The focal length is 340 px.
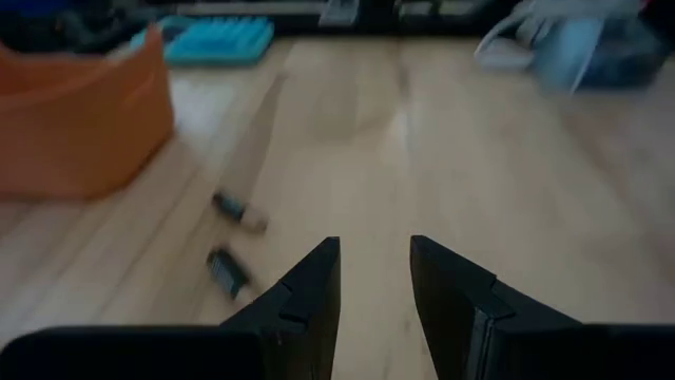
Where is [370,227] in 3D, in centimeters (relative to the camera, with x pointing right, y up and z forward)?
(1.9, -2.1, 21.0)

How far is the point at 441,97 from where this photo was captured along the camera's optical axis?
33.7 centimetres

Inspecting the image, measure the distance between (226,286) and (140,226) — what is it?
86mm

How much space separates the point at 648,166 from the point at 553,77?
5.47 inches

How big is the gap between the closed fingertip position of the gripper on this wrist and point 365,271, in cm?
8.0

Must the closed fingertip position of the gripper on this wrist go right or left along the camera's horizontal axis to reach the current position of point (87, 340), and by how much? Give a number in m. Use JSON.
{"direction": "left", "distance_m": 0.037}

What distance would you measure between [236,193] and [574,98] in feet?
1.078

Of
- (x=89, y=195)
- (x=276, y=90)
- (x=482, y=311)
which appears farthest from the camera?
(x=276, y=90)

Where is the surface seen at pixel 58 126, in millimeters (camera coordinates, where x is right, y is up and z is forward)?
(-157, 37, 188)

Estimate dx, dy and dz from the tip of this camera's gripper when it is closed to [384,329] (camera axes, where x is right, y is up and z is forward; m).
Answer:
(0.011, -0.045, 0.051)

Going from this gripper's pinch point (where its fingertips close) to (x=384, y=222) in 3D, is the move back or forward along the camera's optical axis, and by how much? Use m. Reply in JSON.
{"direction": "forward", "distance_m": 0.104}

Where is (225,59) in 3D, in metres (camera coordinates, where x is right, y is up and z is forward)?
(-0.135, 0.157, 0.399)

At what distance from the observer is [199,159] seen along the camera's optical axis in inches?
10.47

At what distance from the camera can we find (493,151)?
0.267m

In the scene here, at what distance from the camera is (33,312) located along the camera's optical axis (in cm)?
17.0

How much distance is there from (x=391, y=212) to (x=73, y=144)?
196 mm

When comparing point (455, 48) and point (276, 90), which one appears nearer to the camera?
point (276, 90)

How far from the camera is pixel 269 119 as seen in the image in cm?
31.1

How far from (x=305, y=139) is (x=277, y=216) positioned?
9.0 centimetres

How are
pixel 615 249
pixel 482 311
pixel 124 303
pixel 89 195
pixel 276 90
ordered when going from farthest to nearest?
pixel 276 90, pixel 89 195, pixel 615 249, pixel 124 303, pixel 482 311

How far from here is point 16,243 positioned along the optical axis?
20.5 cm

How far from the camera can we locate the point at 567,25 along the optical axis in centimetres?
32.8

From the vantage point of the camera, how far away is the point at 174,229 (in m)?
0.211

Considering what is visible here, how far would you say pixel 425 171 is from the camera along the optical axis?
251mm

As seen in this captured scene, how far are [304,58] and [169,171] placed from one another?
0.786ft

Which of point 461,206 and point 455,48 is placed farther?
point 455,48

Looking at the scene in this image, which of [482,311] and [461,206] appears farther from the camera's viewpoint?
[461,206]
